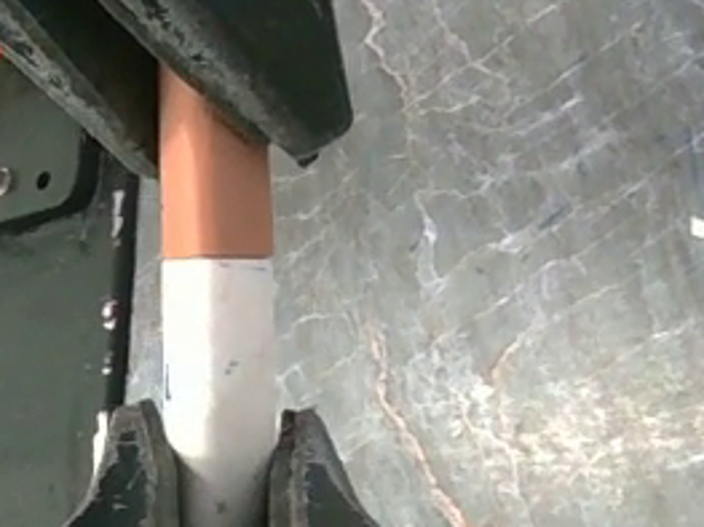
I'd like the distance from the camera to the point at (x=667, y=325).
24.8 cm
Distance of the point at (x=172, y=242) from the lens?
12.4 cm
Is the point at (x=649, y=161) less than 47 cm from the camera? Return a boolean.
true
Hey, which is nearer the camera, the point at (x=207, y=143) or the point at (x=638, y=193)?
the point at (x=207, y=143)
